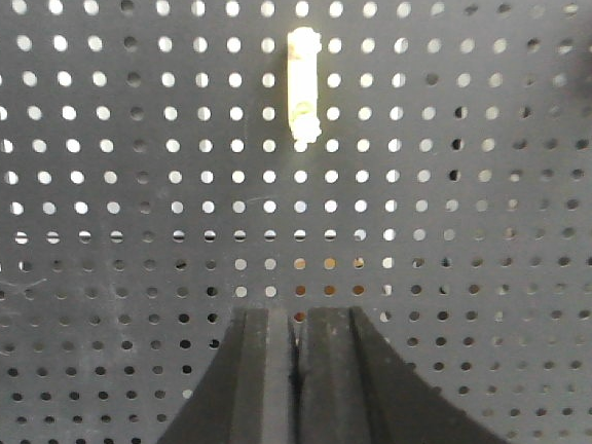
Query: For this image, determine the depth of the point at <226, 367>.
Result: Around 0.089 meters.
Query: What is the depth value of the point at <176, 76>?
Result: Around 0.249 meters.
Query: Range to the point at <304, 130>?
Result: Around 0.237 meters.
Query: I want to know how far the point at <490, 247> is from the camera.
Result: Around 0.282 meters.
